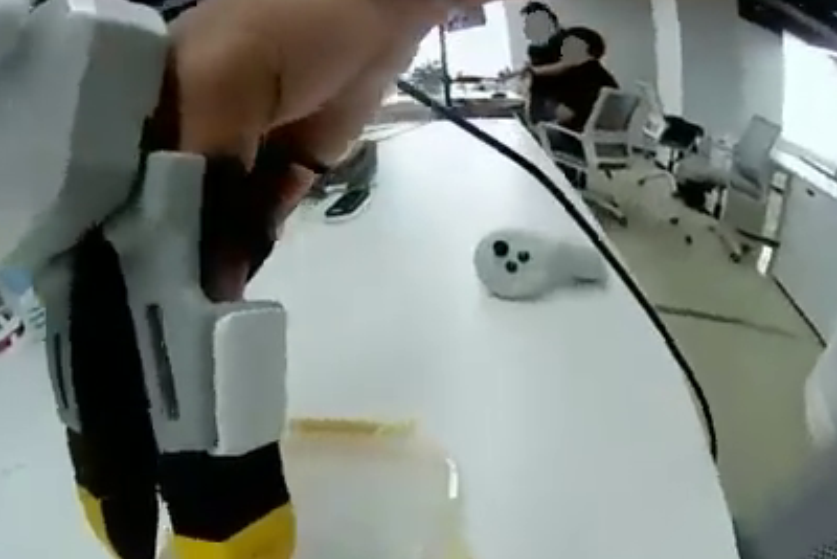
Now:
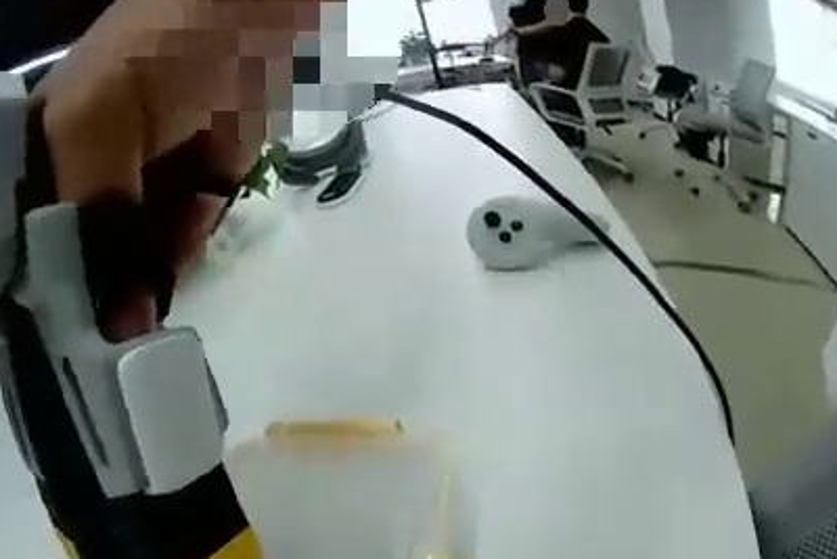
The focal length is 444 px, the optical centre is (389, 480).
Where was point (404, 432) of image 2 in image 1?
[413, 437]
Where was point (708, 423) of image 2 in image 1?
[694, 446]
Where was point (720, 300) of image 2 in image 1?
[707, 346]
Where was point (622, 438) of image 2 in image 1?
[616, 461]
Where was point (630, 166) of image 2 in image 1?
[626, 211]
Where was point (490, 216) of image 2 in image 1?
[498, 245]
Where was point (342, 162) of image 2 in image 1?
[352, 179]
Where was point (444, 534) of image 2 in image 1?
[444, 540]
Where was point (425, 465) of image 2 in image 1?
[427, 474]
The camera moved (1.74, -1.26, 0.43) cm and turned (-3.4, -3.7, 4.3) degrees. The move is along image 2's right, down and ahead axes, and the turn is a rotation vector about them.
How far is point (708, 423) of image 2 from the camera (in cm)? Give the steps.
In image 1: (694, 446)
Lens distortion: too large to triangulate
Depth by eye ≈ 21.9 cm
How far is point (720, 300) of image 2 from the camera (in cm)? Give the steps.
In image 1: (707, 346)
Lens distortion: too large to triangulate
Depth by eye ≈ 131.4 cm
